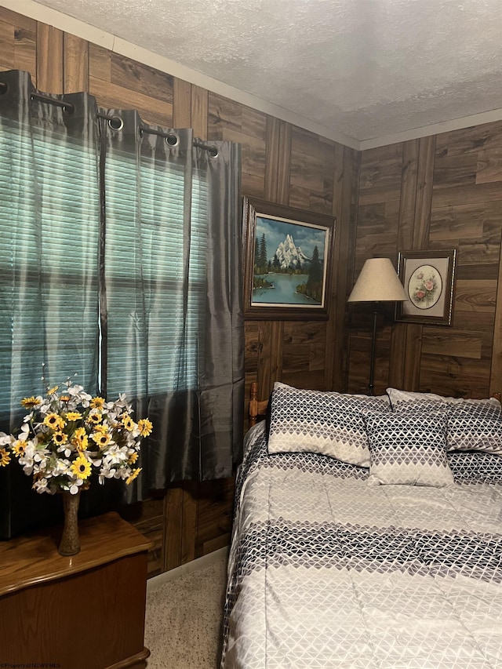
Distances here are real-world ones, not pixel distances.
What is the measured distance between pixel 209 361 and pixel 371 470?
0.98 meters

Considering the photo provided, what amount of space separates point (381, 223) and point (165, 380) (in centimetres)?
198

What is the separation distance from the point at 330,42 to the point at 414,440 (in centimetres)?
190

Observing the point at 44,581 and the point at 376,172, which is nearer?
the point at 44,581

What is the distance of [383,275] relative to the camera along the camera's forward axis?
115 inches

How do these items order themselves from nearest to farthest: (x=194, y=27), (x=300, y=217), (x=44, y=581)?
(x=44, y=581)
(x=194, y=27)
(x=300, y=217)

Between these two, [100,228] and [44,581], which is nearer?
[44,581]

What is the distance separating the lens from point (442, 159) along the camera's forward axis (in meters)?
3.03

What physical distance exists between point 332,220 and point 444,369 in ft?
4.09

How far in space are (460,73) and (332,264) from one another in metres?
1.35

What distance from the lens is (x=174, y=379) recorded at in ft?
7.79

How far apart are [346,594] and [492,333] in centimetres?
201

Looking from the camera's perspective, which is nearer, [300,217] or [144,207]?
[144,207]

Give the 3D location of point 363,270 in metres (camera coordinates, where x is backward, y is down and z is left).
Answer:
(-3.01, -0.41, -0.72)

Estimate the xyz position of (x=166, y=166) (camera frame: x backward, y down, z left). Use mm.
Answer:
(-2270, -806, 405)

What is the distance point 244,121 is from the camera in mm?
2709

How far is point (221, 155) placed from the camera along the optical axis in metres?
2.44

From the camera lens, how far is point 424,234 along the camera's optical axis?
10.3 ft

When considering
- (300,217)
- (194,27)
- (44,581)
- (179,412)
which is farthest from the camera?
(300,217)

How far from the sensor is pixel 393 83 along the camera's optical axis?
2502 mm

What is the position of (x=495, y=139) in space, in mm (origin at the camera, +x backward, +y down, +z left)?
(-2807, -1160, -1451)

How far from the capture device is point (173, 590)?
2494 mm

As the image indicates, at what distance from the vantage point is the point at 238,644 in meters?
1.29
